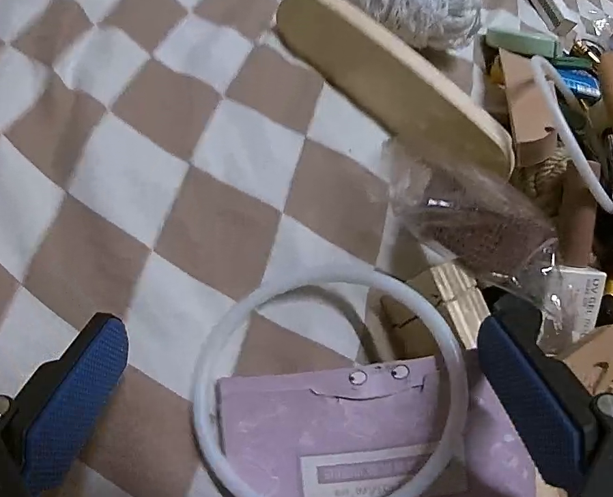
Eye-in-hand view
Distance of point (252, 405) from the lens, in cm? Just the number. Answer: 11.9
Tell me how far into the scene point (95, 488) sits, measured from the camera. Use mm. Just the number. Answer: 106
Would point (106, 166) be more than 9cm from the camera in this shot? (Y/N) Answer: Y
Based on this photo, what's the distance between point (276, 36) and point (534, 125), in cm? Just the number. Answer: 13.1
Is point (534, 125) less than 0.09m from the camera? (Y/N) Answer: N
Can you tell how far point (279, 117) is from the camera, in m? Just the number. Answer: 0.171
